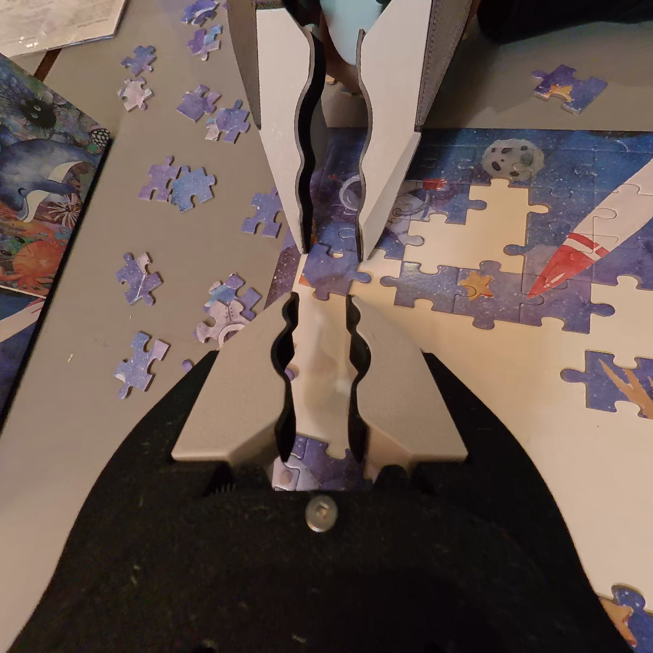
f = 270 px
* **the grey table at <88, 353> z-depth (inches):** 7.3
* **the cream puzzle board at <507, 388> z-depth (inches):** 5.3
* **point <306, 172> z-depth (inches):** 5.6
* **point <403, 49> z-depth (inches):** 4.1
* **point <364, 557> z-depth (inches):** 1.8
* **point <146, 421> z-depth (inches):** 2.8
